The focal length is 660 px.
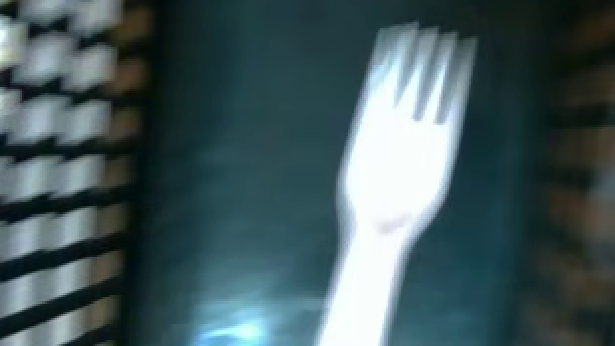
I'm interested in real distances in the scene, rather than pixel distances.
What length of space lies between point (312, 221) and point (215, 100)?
0.138 feet

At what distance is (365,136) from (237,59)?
0.040 meters

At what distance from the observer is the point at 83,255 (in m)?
0.167

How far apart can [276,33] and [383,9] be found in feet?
0.097

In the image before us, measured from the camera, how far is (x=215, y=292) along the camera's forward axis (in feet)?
0.621

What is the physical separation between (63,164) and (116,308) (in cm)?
4.8

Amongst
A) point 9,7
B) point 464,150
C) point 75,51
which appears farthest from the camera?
point 464,150

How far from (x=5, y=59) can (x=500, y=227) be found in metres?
0.120

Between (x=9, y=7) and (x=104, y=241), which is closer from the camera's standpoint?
(x=9, y=7)

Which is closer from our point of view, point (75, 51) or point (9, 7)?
point (9, 7)

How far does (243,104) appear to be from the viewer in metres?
0.187

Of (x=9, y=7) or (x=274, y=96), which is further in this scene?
(x=274, y=96)

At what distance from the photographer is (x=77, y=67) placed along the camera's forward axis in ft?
0.508

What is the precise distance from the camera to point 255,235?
0.613ft

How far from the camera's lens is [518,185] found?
0.172 metres

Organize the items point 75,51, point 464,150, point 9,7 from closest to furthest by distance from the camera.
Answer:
point 9,7
point 75,51
point 464,150

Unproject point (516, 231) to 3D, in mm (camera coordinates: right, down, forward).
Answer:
(57, 16, 172)

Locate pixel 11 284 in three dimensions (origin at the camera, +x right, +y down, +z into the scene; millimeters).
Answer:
(-59, 23, 142)

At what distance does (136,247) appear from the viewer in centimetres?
18.8

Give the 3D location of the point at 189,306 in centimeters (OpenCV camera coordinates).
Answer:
(-3.3, 3.8, 19.1)

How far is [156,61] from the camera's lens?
0.184m

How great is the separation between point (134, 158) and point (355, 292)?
0.225ft

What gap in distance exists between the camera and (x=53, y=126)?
0.150 m
